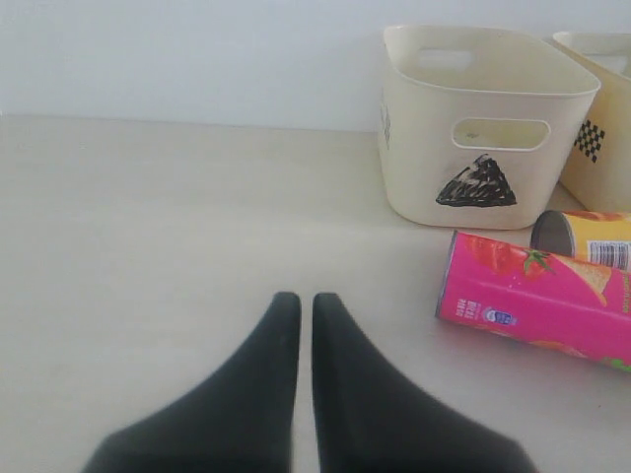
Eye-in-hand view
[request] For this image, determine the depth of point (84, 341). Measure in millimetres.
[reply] approx. 345 mm
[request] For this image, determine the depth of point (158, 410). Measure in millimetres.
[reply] approx. 302 mm
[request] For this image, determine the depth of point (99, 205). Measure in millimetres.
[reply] approx. 488 mm
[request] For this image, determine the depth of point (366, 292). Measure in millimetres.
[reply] approx. 399 mm
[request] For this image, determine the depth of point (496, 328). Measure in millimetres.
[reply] approx. 342 mm
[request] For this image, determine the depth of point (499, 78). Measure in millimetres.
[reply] approx. 613 mm
